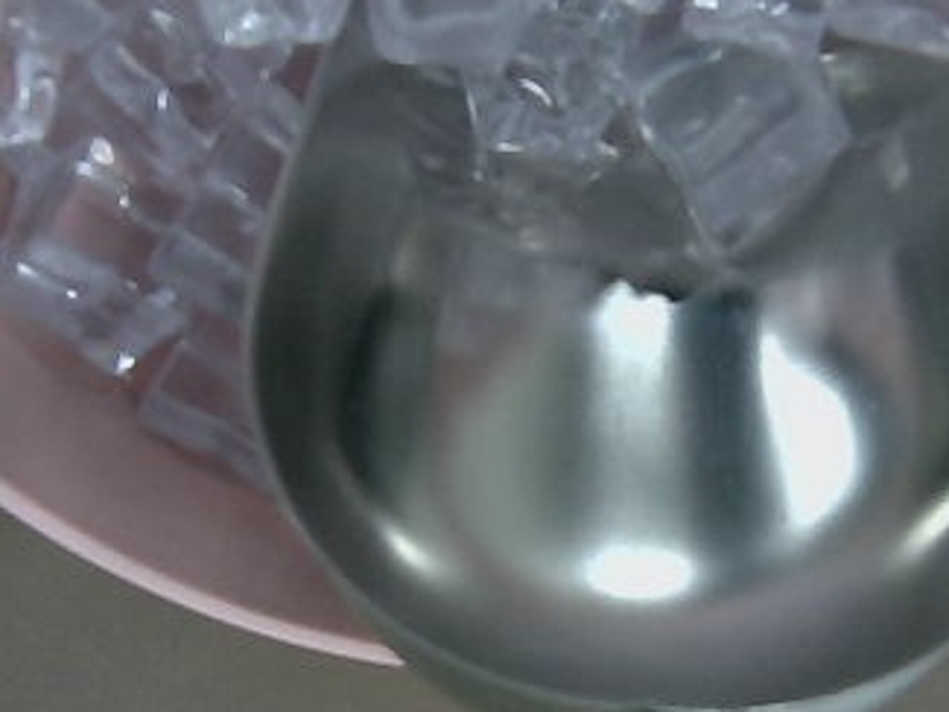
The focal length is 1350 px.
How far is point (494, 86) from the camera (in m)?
0.16
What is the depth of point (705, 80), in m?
0.16
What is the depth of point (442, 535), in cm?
14.3
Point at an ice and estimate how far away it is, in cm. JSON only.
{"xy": [743, 124], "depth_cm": 15.5}
